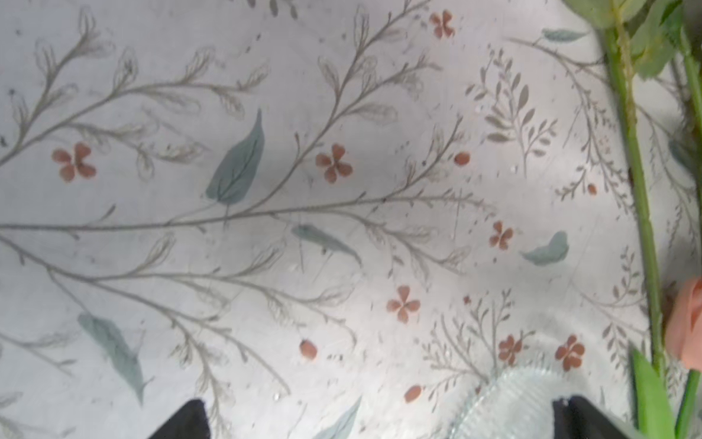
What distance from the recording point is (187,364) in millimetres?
150

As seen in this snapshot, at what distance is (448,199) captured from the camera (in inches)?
6.77

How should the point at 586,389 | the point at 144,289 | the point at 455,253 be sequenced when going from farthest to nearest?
the point at 586,389 → the point at 455,253 → the point at 144,289

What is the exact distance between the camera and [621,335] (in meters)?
0.199

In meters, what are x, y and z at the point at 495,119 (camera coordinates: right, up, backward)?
(0.067, 0.043, -0.176)

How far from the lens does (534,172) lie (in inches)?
7.17

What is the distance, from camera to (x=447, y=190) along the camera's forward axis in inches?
6.76

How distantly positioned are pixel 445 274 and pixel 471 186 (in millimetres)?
39

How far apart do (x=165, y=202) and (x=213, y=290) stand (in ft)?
0.112

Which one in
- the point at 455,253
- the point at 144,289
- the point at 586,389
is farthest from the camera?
the point at 586,389

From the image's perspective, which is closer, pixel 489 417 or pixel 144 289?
pixel 144 289

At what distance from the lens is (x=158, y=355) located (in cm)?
14.8

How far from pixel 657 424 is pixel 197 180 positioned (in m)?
0.240

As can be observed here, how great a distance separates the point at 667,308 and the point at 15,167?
295 mm

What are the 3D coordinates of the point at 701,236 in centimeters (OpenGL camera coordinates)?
(19.9, -0.9, -21.0)

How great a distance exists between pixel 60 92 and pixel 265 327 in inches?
4.00

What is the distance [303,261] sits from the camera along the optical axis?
158 mm

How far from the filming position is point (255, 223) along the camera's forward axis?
154mm

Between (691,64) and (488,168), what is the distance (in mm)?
125

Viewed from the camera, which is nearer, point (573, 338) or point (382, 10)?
point (382, 10)

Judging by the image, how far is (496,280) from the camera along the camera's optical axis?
18.0 cm

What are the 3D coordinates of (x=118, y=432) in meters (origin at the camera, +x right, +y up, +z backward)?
(-0.078, -0.067, -0.147)
